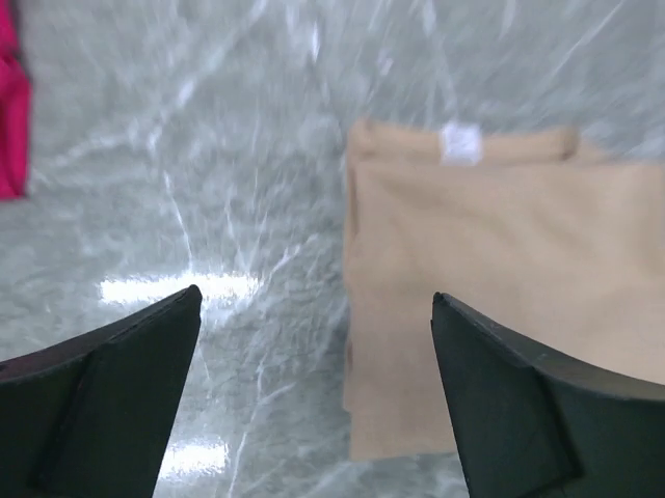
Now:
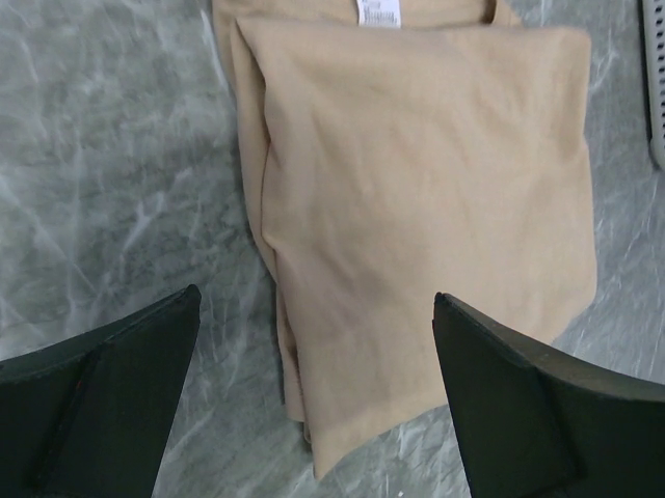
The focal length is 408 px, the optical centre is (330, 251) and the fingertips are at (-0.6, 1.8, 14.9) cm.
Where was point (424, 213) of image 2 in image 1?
[478, 293]
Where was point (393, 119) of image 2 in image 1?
[460, 226]
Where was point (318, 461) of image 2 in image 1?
[354, 451]
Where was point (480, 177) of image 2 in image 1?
[544, 275]
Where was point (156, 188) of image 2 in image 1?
[297, 242]
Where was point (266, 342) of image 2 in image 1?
[340, 352]
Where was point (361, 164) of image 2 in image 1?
[423, 250]
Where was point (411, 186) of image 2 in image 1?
[470, 272]
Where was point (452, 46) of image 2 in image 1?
[520, 175]
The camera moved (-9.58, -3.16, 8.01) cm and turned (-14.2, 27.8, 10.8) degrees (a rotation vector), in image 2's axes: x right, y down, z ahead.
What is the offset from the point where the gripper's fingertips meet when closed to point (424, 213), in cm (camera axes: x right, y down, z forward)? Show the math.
In image 1: (478, 293)
Lens distortion: small
With the camera's turn undone = (478, 293) rotated by (14.2, -27.8, -10.8) degrees = (270, 181)
Shift in x = 270 - 424 = -154 px
Pixels from centre = 270 - 330 = -60 px
Depth = (focal length * move right - pixels from centre * move ahead) / shift = (408 * (-9.58) - (-60) * 8.01) / (-154) = (-3908.64 - (-480.6)) / (-154) = -3428.04 / (-154) = 22.3 cm
Right of the camera = (x - centre x) * depth / focal length = (424 - 330) * 22.3 / 408 = 5.1 cm
Down from the camera = (y - centre y) * depth / focal length = (213 - 251) * 22.3 / 408 = -2.1 cm
Offset = (right, down, depth) - fingertips = (5.1, -2.1, 22.3) - (-0.6, 1.8, 14.9) = (5.7, -3.9, 7.4) cm
Between the fingers? no
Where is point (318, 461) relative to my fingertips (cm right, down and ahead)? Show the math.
In image 1: (354, 451)
Lens distortion: small
With the camera's turn undone = (354, 451) rotated by (14.2, -27.8, -10.8) degrees = (181, 357)
Shift in x = 181 - 318 = -137 px
Pixels from centre = 181 - 330 = -149 px
Depth = (focal length * move right - pixels from centre * move ahead) / shift = (408 * (-9.58) - (-149) * 8.01) / (-137) = (-3908.64 - (-1193.49)) / (-137) = -2715.15 / (-137) = 19.8 cm
Right of the camera = (x - centre x) * depth / focal length = (318 - 330) * 19.8 / 408 = -0.6 cm
Down from the camera = (y - centre y) * depth / focal length = (461 - 251) * 19.8 / 408 = 10.2 cm
Offset = (right, down, depth) - fingertips = (-0.6, 10.2, 19.8) - (-0.6, 1.8, 14.9) = (0.0, 8.4, 4.9) cm
Between the fingers? no
